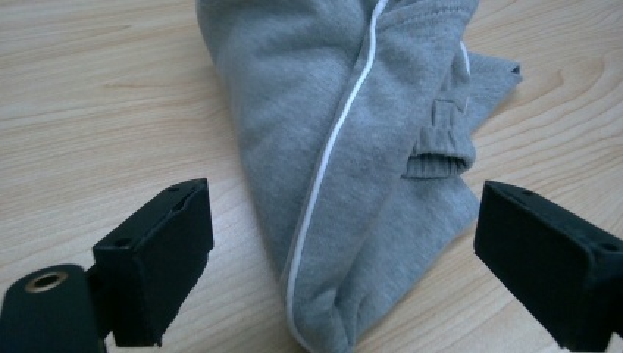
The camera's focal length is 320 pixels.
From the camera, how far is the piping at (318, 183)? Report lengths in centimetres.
11.9 cm
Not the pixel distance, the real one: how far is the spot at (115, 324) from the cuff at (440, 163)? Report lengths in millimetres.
154 mm
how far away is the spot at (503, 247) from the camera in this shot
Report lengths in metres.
0.082 m
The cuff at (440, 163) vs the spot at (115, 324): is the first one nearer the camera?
no
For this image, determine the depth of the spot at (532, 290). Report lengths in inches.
2.9 in
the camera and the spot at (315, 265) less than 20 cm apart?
yes
